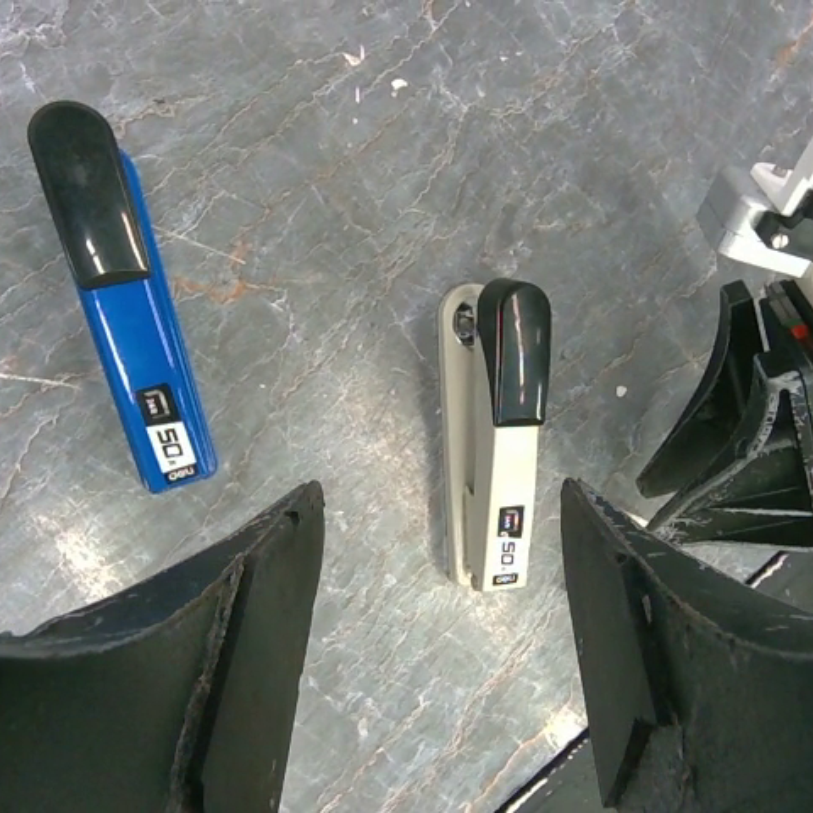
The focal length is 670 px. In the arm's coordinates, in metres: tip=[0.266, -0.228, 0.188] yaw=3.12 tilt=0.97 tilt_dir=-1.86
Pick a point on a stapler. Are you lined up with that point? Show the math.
Stapler: pixel (497, 322)
Spot straight below the gripper: (308, 468)
Gap right in the image: about 0.071 m
Gap up in the image: about 0.064 m
Image right, in the arm's axes = (cos(yaw), sin(yaw)) = (cos(3.12), sin(3.12)) = (-1.000, 0.022)
Image up, in the arm's axes = (-sin(yaw), cos(yaw)) = (-0.022, -1.000)
Move = gap right * image right + gap up * image up = 0.071 * (-1.000, 0.022) + 0.064 * (-0.022, -1.000) = (-0.072, -0.062) m
Goal = tip + move = (0.266, -0.228) + (-0.072, -0.062) = (0.194, -0.290) m
Length of the move = sqrt((-0.072)^2 + (-0.062)^2) = 0.095 m
Lined up (within 0.02 m)? 0.095 >= 0.02, so no
